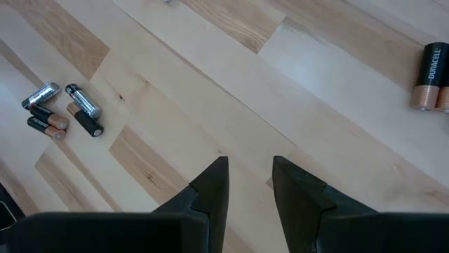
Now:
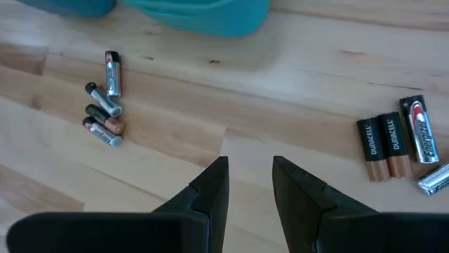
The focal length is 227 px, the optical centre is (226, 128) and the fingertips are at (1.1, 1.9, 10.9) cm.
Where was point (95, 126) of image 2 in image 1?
out of view
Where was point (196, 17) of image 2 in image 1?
out of view
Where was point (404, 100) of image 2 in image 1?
out of view
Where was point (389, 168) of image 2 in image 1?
[437, 99]
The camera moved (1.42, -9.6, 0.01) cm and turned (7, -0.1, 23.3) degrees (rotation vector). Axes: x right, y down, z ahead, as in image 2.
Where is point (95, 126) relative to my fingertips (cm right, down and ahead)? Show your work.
Match in image 1: out of view, so can't triangulate
Depth ~ 24.8 cm
Right of the camera ~ -14.5 cm
Down from the camera ~ -0.3 cm
From the fingertips = (right, down, depth) - fingertips = (-14.5, -0.3, 24.8) - (1.1, 1.9, 10.9) = (-15.6, -2.2, 13.9) cm
Between the fingers? no
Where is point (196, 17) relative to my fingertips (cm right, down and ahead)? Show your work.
Match in image 1: out of view, so can't triangulate
Depth ~ 15.9 cm
Right of the camera ~ -2.2 cm
Down from the camera ~ -7.9 cm
From the fingertips = (right, down, depth) - fingertips = (-2.2, -7.9, 15.9) - (1.1, 1.9, 10.9) = (-3.3, -9.8, 5.0) cm
Between the fingers? no
